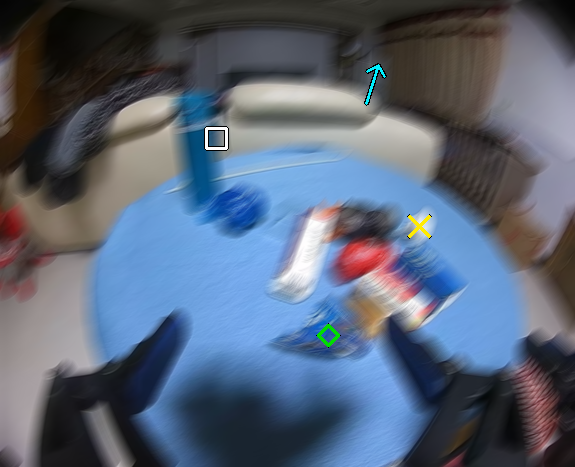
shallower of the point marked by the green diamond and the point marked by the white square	the point marked by the green diamond
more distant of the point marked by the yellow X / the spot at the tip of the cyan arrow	the spot at the tip of the cyan arrow
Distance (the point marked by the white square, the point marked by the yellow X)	68.0 cm
